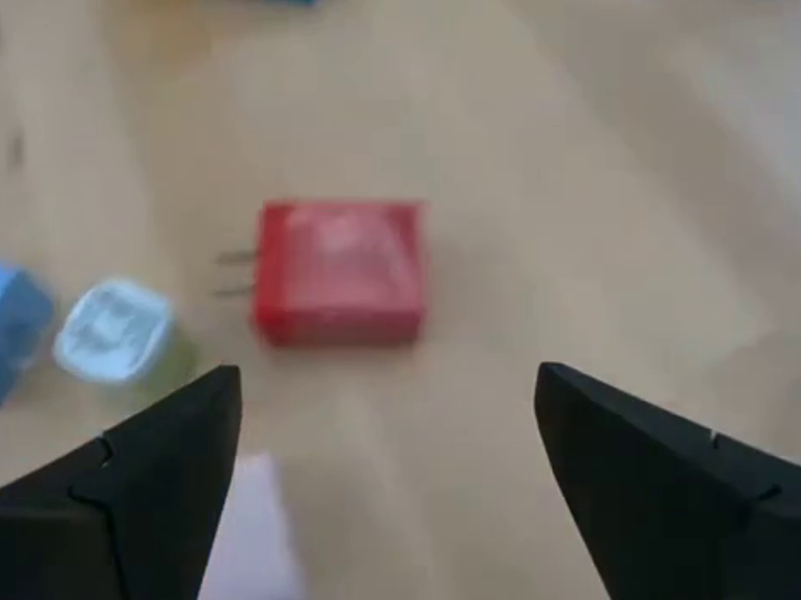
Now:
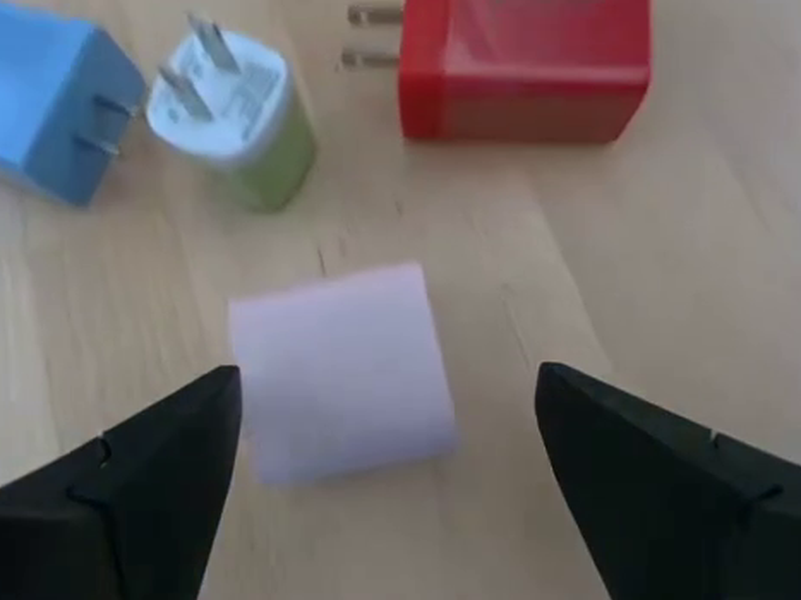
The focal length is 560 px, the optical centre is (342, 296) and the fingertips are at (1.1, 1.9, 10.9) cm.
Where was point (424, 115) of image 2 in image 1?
[276, 333]
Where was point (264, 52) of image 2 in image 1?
[150, 297]
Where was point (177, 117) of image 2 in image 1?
[80, 347]
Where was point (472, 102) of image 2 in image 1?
[308, 326]
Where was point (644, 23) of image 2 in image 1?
[418, 272]
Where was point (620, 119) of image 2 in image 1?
[411, 332]
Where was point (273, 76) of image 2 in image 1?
[156, 317]
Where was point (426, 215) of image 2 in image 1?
[281, 405]
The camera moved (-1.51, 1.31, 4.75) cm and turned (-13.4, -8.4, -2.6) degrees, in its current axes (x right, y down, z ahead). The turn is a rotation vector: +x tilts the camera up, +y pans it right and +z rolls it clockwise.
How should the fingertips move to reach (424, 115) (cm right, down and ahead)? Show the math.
Match in image 1: (276, 333)
Lens distortion: small
With the camera's turn undone = (276, 333) rotated by (13.4, 8.4, 2.6) degrees = (360, 200)
Disparity in y = 200 - 115 = 85 px
Pixels from centre = 200 - 296 = -96 px
Depth = (focal length · move down - pixels from centre · move ahead) / disparity = (560 · 1.31 - (-96) · 4.75) / 85 = (733.6 - (-456)) / 85 = 1189.6 / 85 = 14.0 cm
Right of the camera = (x - centre x) · depth / focal length = (424 - 342) · 14.0 / 560 = 2.0 cm
Down from the camera = (y - centre y) · depth / focal length = (115 - 296) · 14.0 / 560 = -4.5 cm
From the fingertips = (right, down, depth) - fingertips = (2.0, -4.5, 14.0) - (1.1, 1.9, 10.9) = (0.9, -6.4, 3.1) cm
Would the fingertips close on that exact spot? no
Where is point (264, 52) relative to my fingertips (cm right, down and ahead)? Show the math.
Match in image 1: (150, 297)
Lens distortion: small
With the camera's turn undone = (150, 297) rotated by (13.4, 8.4, 2.6) degrees = (237, 159)
Disparity in y = 159 - 52 = 107 px
Pixels from centre = 159 - 296 = -137 px
Depth = (focal length · move down - pixels from centre · move ahead) / disparity = (560 · 1.31 - (-137) · 4.75) / 107 = (733.6 - (-650.75)) / 107 = 1384.35 / 107 = 12.9 cm
Right of the camera = (x - centre x) · depth / focal length = (264 - 342) · 12.9 / 560 = -1.8 cm
Down from the camera = (y - centre y) · depth / focal length = (52 - 296) · 12.9 / 560 = -5.6 cm
From the fingertips = (right, down, depth) - fingertips = (-1.8, -5.6, 12.9) - (1.1, 1.9, 10.9) = (-2.9, -7.5, 2.0) cm
Would the fingertips close on that exact spot? no
